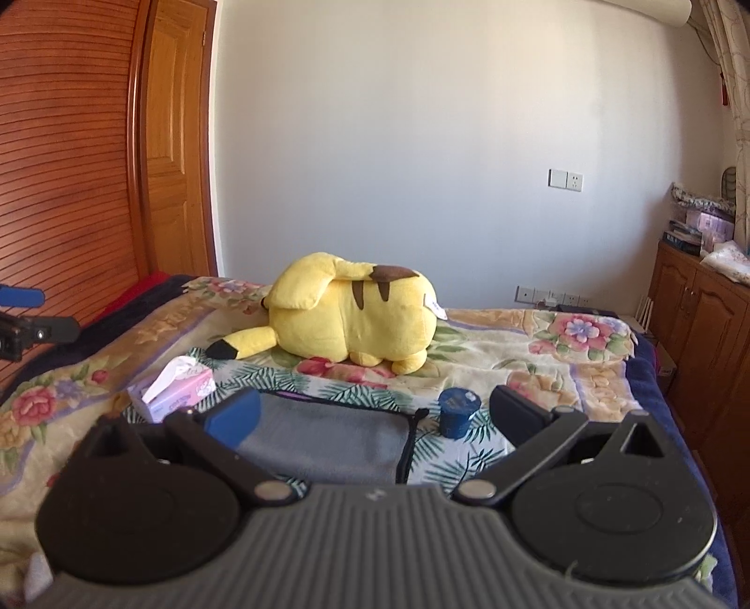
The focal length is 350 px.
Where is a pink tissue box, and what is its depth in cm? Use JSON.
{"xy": [173, 394], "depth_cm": 50.0}
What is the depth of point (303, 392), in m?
0.614
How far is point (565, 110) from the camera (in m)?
1.203
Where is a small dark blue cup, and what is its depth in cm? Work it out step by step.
Pixel: (459, 412)
Opposite edges: (439, 413), (475, 413)
Apparent size = 475 − 439 = 36 px
Actual size ≈ 5.4 cm
Distance = focal length × actual size ÷ apparent size = 350 × 5.4 ÷ 36 = 52.5 cm
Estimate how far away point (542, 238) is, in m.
1.468
